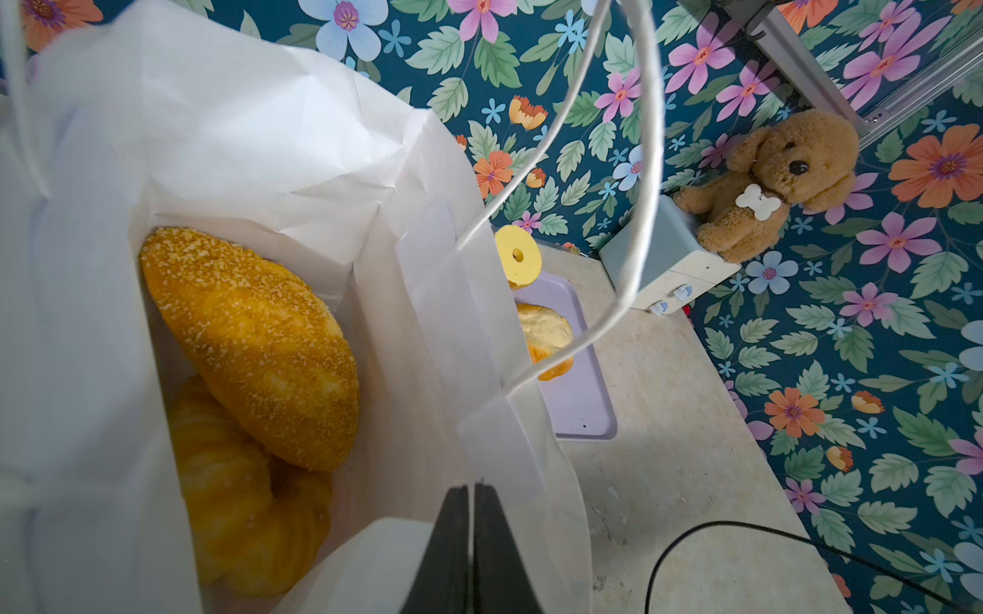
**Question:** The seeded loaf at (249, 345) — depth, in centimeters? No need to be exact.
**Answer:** 18

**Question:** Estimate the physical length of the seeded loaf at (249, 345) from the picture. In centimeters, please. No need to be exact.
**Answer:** 15

